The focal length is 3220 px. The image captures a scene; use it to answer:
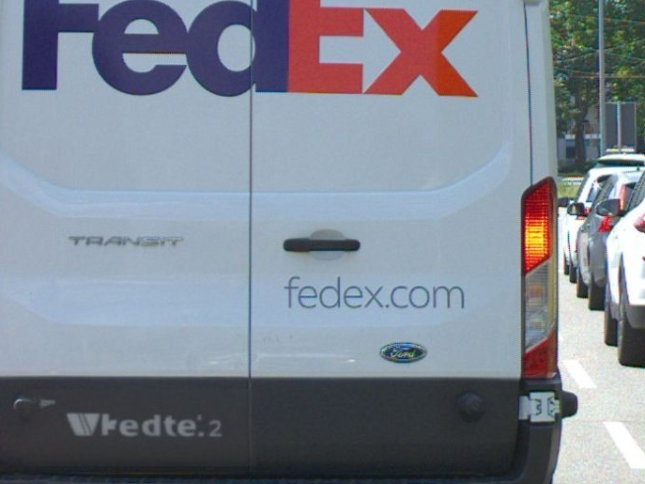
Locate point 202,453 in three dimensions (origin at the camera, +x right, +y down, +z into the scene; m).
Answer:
(-0.37, 0.64, 9.83)

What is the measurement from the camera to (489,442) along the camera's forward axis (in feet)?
32.4

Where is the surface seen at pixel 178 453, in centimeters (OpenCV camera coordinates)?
(-44, 65, 997)

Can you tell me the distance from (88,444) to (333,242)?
981mm

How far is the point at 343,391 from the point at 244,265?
19.2 inches

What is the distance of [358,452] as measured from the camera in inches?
386

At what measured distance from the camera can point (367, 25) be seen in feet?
32.5

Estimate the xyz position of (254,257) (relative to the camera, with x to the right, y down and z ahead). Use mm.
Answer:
(-205, 49, 9855)

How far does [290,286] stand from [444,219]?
517 millimetres

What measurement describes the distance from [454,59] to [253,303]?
3.18 feet

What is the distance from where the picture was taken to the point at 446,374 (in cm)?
984

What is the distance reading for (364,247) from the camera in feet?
32.3

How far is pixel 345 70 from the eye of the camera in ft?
32.5

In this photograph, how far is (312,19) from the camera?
991cm

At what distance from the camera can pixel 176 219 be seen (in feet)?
32.5

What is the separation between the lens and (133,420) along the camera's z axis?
9.86 metres

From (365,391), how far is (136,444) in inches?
28.0

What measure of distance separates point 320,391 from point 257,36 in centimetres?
110
